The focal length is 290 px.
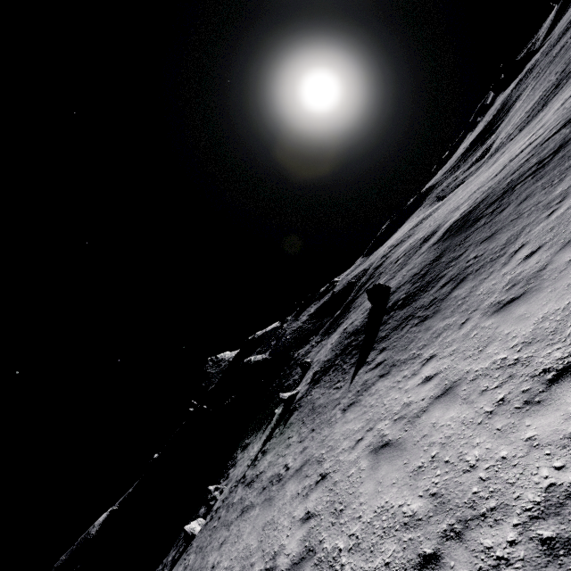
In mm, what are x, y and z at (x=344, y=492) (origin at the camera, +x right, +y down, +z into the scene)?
(1188, 4152, 5715)

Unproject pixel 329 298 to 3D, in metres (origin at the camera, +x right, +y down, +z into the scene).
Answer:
(7.16, 2.10, 46.28)

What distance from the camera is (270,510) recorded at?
8.48 meters

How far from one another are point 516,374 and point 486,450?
137 cm

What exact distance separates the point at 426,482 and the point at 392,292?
1434cm

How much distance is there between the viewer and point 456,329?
766 centimetres

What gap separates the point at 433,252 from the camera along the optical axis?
632 inches

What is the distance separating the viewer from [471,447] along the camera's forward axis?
3.90 m

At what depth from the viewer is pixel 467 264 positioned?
1082 centimetres

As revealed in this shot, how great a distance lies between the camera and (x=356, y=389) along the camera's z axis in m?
10.7

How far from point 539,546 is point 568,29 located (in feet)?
202

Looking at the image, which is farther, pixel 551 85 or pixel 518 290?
pixel 551 85

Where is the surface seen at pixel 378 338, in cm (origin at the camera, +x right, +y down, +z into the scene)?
(436, 248, 1334)

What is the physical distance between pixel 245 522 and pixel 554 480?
9949 mm

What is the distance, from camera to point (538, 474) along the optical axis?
288cm

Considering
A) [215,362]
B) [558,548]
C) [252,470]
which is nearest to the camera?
[558,548]

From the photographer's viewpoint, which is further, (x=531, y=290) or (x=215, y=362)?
(x=215, y=362)

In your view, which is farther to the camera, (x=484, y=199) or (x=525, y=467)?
(x=484, y=199)

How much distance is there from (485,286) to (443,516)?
6.64m

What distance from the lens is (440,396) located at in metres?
5.62

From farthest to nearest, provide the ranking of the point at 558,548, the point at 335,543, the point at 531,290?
the point at 531,290, the point at 335,543, the point at 558,548

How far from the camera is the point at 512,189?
12.6 metres

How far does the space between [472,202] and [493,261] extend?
11.0 metres
